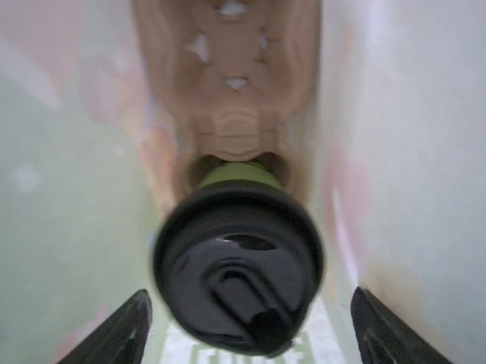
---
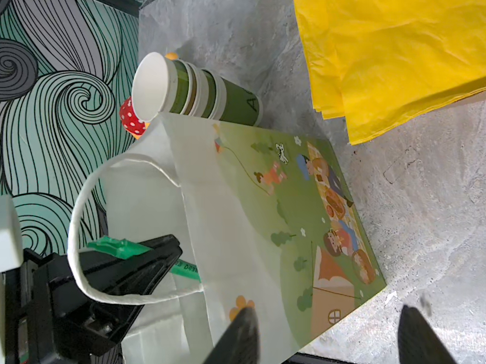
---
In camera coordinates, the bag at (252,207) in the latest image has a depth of 0.308m.
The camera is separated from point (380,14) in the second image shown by 0.358m.
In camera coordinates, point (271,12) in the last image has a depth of 0.566m.
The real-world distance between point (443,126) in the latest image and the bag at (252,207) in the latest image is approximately 0.256m.
